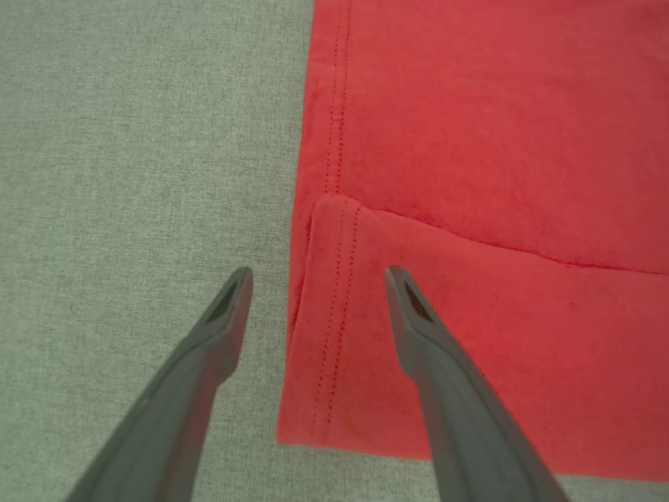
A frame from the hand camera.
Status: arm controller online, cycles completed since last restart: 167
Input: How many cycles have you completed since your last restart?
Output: 167 cycles
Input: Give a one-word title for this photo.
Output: Fabric
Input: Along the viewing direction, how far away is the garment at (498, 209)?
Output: 0.138 meters
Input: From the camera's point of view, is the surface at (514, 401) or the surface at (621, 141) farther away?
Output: The surface at (621, 141)
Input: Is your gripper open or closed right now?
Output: My gripper is open.
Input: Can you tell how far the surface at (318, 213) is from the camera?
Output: 0.123 meters
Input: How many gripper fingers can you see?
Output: I can see two gripper fingers.
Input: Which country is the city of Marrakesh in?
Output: Morocco
